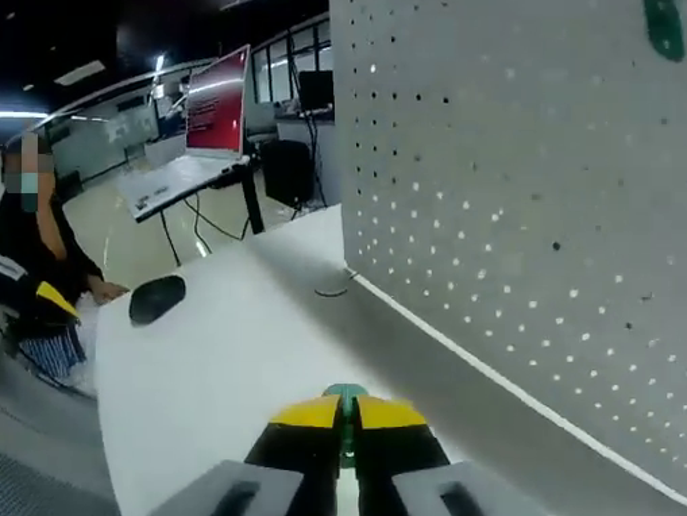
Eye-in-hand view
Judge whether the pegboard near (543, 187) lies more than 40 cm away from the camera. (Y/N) N
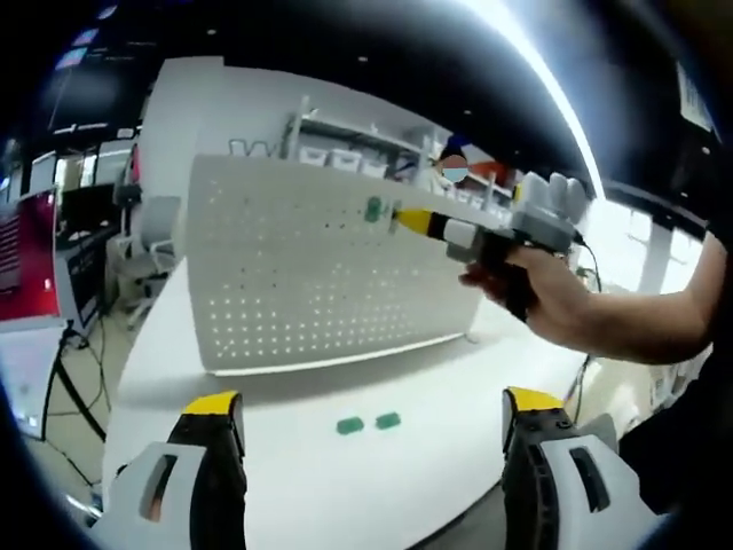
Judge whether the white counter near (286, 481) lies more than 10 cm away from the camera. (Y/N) Y
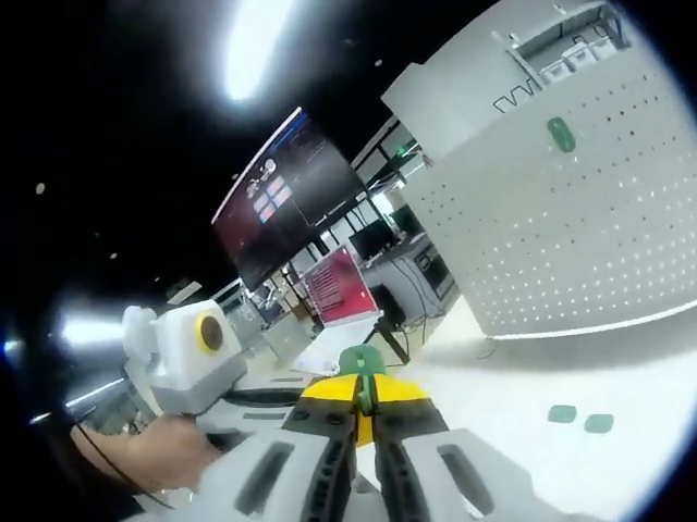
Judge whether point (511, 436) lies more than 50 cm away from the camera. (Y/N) N
